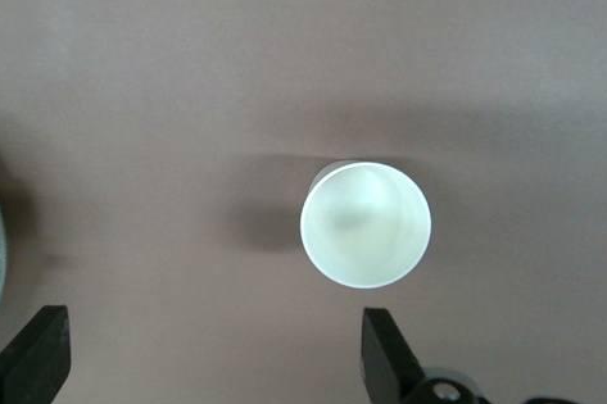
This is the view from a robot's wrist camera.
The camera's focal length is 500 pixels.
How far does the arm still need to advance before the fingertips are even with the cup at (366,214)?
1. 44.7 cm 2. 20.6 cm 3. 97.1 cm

2.

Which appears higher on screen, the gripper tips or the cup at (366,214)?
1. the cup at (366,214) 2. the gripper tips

1.

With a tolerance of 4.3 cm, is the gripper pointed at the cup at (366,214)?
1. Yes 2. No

2.

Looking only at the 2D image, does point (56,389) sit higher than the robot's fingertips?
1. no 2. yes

1.

